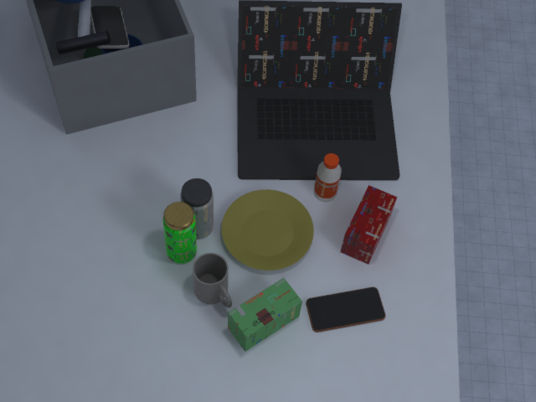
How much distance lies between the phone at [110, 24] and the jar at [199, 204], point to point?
about 0.51 metres
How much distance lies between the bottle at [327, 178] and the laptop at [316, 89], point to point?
about 0.30 metres
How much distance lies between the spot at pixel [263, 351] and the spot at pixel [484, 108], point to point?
about 1.83 metres
